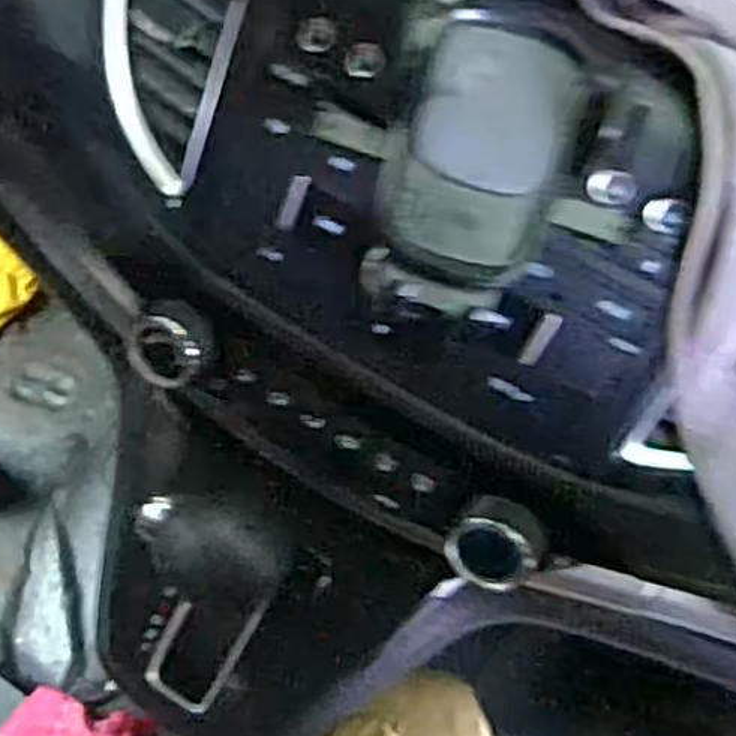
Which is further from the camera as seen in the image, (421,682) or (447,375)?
(421,682)

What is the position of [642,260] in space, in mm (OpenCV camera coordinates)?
(104, -40, 367)

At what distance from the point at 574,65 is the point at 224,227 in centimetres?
17.9

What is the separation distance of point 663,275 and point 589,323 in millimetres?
33

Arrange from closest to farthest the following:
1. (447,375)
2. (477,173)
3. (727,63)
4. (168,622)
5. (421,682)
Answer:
(477,173)
(727,63)
(447,375)
(168,622)
(421,682)

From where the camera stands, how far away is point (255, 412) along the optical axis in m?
0.456

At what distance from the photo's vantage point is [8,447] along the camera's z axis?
1036mm

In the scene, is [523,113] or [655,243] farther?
[655,243]

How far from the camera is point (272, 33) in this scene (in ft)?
1.293

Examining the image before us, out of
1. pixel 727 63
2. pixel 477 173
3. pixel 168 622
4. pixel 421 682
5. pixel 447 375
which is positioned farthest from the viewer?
pixel 421 682

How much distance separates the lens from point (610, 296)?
14.77 inches

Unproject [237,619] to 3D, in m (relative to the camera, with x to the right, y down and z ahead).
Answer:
(-0.072, 0.140, 0.497)

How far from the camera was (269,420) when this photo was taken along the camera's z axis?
1.491 feet

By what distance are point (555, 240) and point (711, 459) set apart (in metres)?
0.111

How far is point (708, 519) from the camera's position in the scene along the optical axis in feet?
1.303

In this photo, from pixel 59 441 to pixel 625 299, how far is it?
821mm

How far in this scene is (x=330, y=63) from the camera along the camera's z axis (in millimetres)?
387

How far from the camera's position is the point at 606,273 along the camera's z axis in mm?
373

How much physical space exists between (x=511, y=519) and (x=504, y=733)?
0.667m

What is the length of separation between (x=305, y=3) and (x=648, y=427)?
0.225m

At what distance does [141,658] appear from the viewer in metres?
0.515

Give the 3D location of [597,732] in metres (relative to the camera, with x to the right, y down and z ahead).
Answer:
(0.237, 0.378, 0.953)

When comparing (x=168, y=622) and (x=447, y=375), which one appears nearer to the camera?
(x=447, y=375)
